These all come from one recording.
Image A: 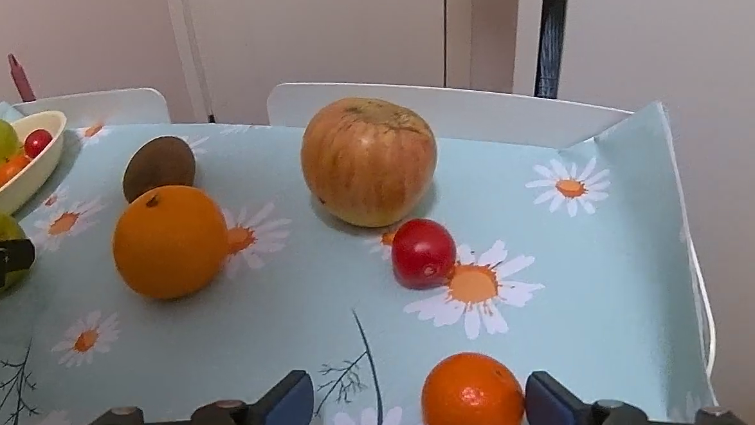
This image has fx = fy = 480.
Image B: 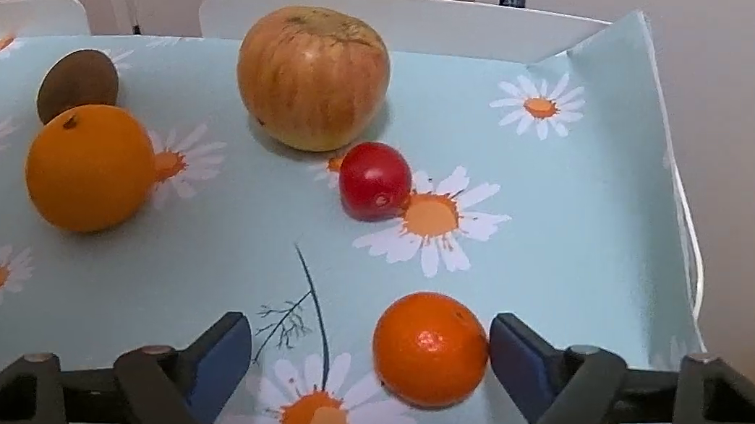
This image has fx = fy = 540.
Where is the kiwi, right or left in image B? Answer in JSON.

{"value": "left"}

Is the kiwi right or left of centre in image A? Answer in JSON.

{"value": "left"}

